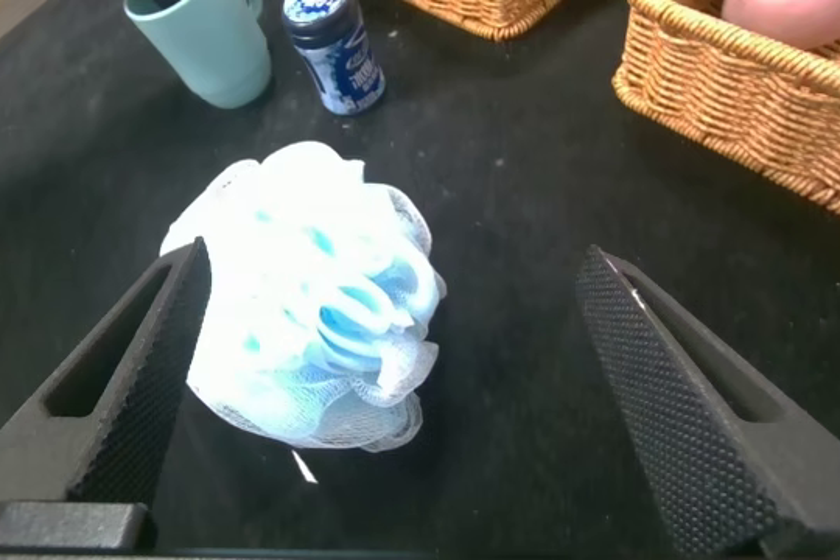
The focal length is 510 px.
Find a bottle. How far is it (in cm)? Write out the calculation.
Location: (333, 69)
Opposite edges: (305, 62), (367, 40)
Span in pixels = √((367 - 305)² + (62 - 40)²) = 66 px
Actual span ≈ 4.3 cm
Depth = focal length · actual span / span in pixels = 510 · 4.3 / 66 = 33.2 cm
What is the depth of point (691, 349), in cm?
9.0
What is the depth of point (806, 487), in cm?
6.5
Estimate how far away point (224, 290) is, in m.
0.21
